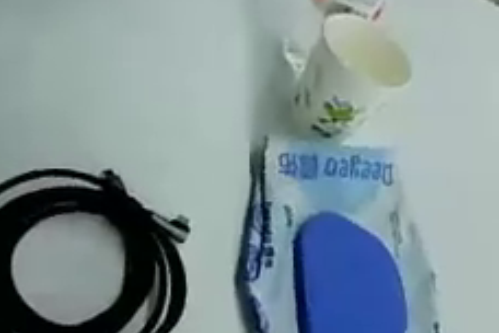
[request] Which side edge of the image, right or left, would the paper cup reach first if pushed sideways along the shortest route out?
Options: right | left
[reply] right
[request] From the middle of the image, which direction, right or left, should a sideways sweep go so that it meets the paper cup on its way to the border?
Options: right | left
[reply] right
